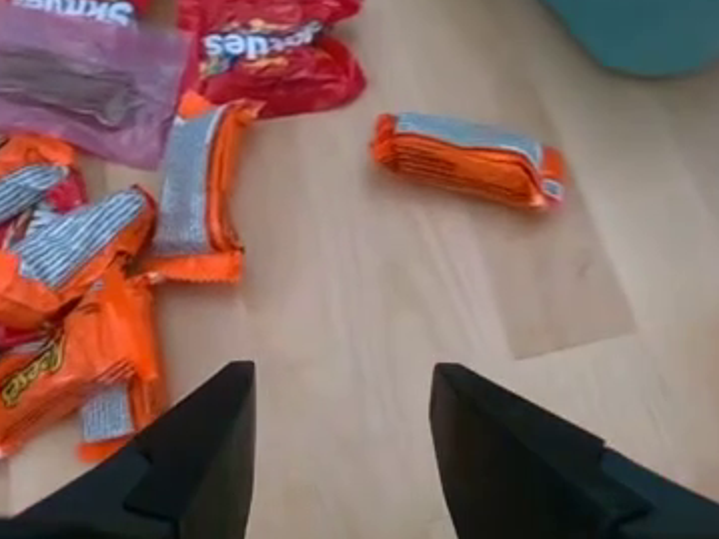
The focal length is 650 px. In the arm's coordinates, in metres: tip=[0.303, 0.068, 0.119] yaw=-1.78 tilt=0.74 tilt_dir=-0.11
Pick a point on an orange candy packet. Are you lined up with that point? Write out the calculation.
Orange candy packet: pixel (475, 159)
Going straight down, the gripper lands at: (348, 456)
Gap right in the image: about 0.050 m
Gap up in the image: about 0.106 m
Image right, in the arm's axes = (cos(yaw), sin(yaw)) = (cos(-1.78), sin(-1.78)) = (-0.208, -0.978)
Image up, in the arm's axes = (-sin(yaw), cos(yaw)) = (0.978, -0.208)
Move = gap right * image right + gap up * image up = 0.050 * (-0.208, -0.978) + 0.106 * (0.978, -0.208) = (0.093, -0.071) m
Goal = tip + move = (0.303, 0.068) + (0.093, -0.071) = (0.396, -0.003) m
Length of the move = sqrt(0.093^2 + (-0.071)^2) = 0.117 m
Lined up (within 0.02 m)? 0.117 >= 0.02, so no
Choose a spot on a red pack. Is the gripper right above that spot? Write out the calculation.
Red pack: pixel (275, 63)
Going straight down, the gripper lands at: (348, 456)
Gap right in the image: about -0.026 m
Gap up in the image: about 0.157 m
Image right, in the arm's axes = (cos(yaw), sin(yaw)) = (cos(-1.78), sin(-1.78)) = (-0.208, -0.978)
Image up, in the arm's axes = (-sin(yaw), cos(yaw)) = (0.978, -0.208)
Move = gap right * image right + gap up * image up = -0.026 * (-0.208, -0.978) + 0.157 * (0.978, -0.208) = (0.159, -0.007) m
Goal = tip + move = (0.303, 0.068) + (0.159, -0.007) = (0.462, 0.061) m
Length of the move = sqrt(0.159^2 + (-0.007)^2) = 0.159 m
Lined up (within 0.02 m)? 0.159 >= 0.02, so no
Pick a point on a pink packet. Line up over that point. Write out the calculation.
Pink packet: pixel (35, 73)
Going straight down, the gripper lands at: (348, 456)
Gap right in the image: about -0.130 m
Gap up in the image: about 0.158 m
Image right, in the arm's axes = (cos(yaw), sin(yaw)) = (cos(-1.78), sin(-1.78)) = (-0.208, -0.978)
Image up, in the arm's axes = (-sin(yaw), cos(yaw)) = (0.978, -0.208)
Move = gap right * image right + gap up * image up = -0.130 * (-0.208, -0.978) + 0.158 * (0.978, -0.208) = (0.182, 0.094) m
Goal = tip + move = (0.303, 0.068) + (0.182, 0.094) = (0.485, 0.162) m
Length of the move = sqrt(0.182^2 + 0.094^2) = 0.205 m
Lined up before moving (within 0.02 m)? 0.205 >= 0.02, so no
